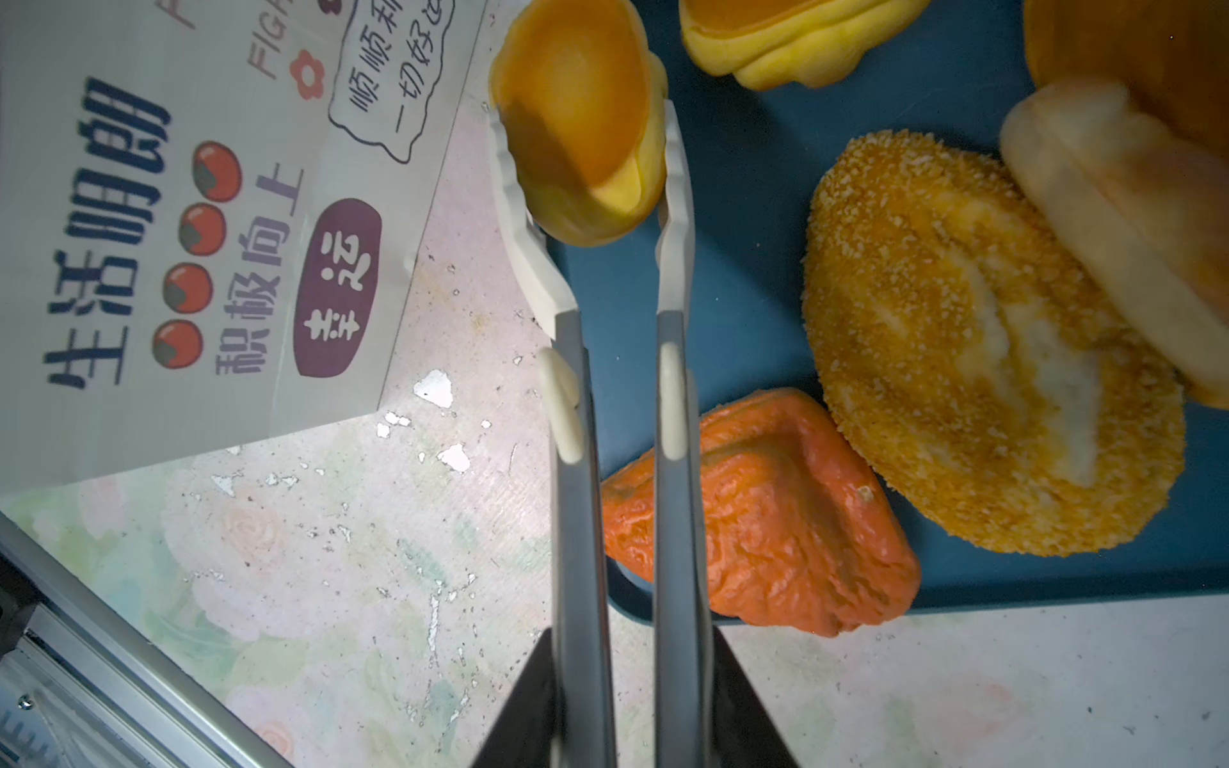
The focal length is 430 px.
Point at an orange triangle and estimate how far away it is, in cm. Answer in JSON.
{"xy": [765, 519], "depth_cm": 15.9}
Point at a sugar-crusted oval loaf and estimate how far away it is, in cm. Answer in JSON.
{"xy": [984, 359], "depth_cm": 12.9}
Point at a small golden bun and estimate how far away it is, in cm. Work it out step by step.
Position in the image: (578, 119)
Edges: (503, 123), (664, 123)
Size in pixels = 664 − 503 = 161 px
True size ≈ 4.7 cm
Depth = focal length × true size / size in pixels = 430 × 4.7 / 161 = 12.6 cm
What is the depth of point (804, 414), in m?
0.175
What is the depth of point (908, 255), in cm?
14.0
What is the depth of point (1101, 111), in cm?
11.2
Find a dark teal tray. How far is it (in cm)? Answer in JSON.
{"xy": [744, 200], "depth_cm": 18.7}
